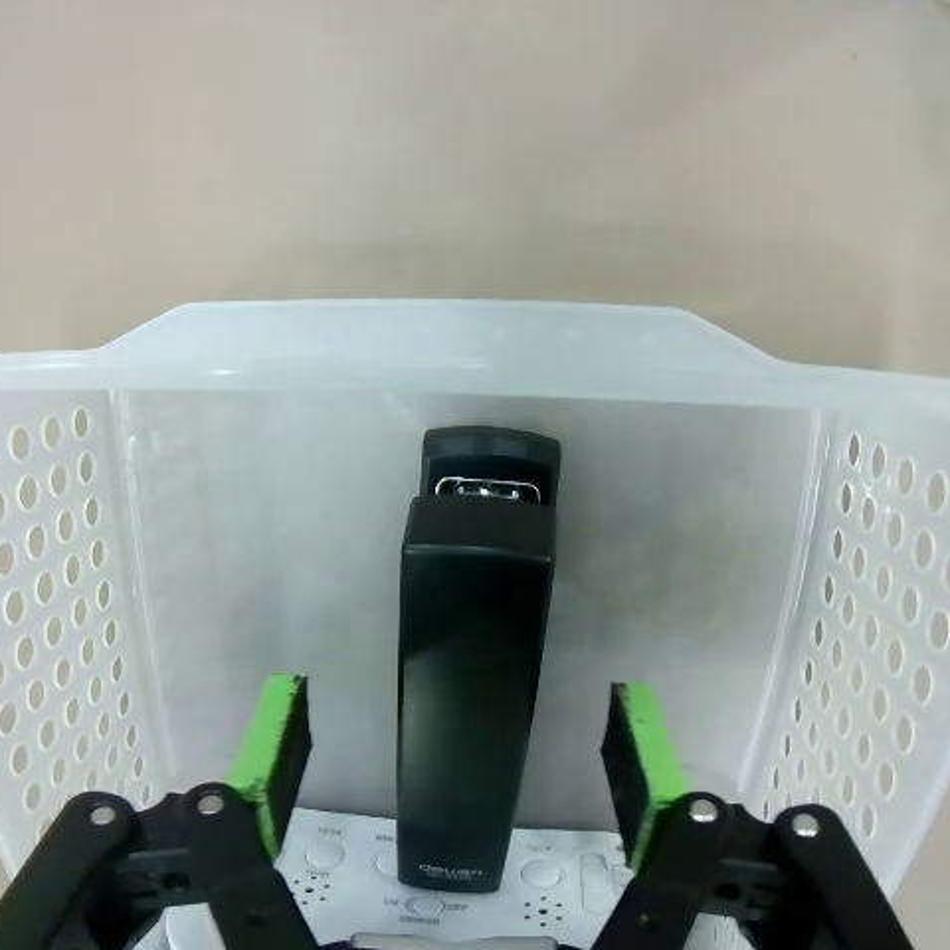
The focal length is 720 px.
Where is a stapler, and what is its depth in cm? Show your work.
Pixel: (474, 654)
Edges: (398, 653), (542, 664)
Span in the image = sqrt((542 - 398)^2 + (664 - 653)^2) = 144 px
True span ≈ 3.0 cm
Distance from the camera = focal length * true span / span in the image = 720 * 3.0 / 144 = 15.0 cm
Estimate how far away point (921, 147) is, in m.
0.142
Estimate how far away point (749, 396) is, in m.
0.099
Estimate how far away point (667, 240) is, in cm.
16.0
